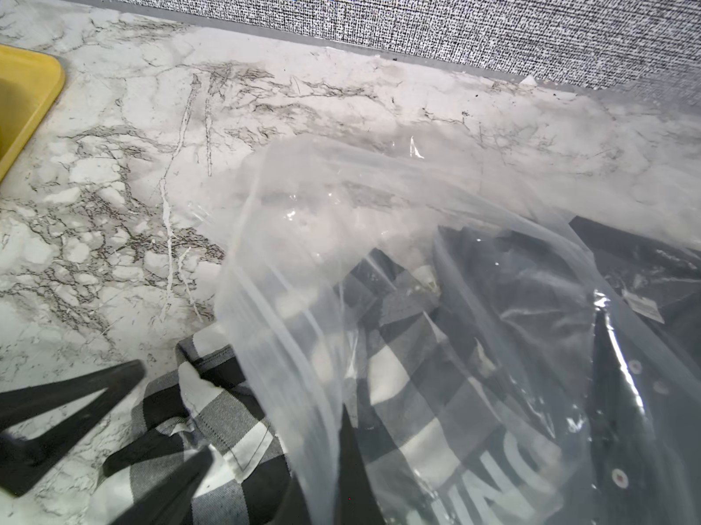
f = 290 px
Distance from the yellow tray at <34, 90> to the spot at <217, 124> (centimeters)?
approx. 24.4 cm
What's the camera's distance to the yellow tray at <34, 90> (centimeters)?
approx. 34.8 cm
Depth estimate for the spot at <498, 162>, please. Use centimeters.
approx. 38.2 cm
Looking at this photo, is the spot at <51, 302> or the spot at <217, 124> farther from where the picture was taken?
the spot at <217, 124>
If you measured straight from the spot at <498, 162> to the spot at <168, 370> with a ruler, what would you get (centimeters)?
approx. 43.5 cm
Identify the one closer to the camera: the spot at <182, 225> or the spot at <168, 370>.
the spot at <168, 370>
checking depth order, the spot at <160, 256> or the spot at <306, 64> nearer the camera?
the spot at <160, 256>
